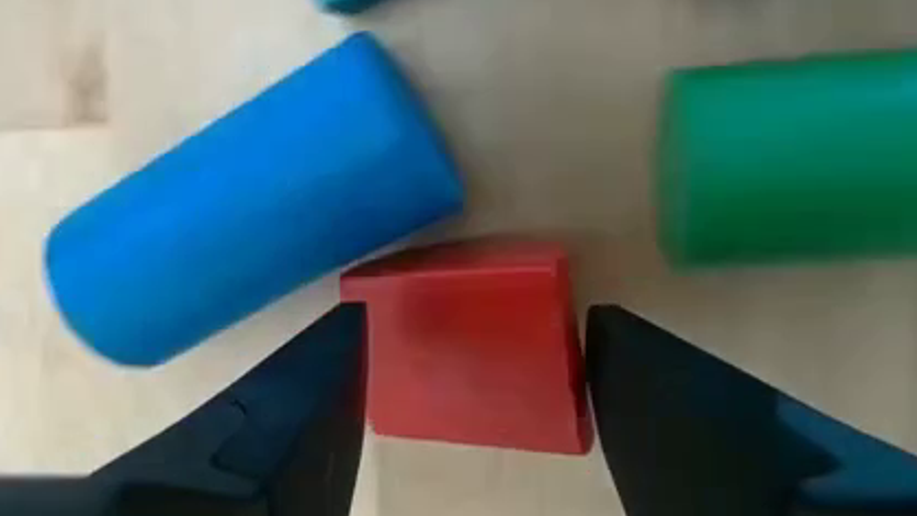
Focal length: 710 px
If this photo were flipped horizontally, left to right, would the red cube at pixel (477, 383) be on the left or right side of the blue cylinder at pixel (314, 174)?
=> left
Exchanging the red cube at pixel (477, 383) with the blue cylinder at pixel (314, 174), does the blue cylinder at pixel (314, 174) travel toward the image's left or right side?
=> right
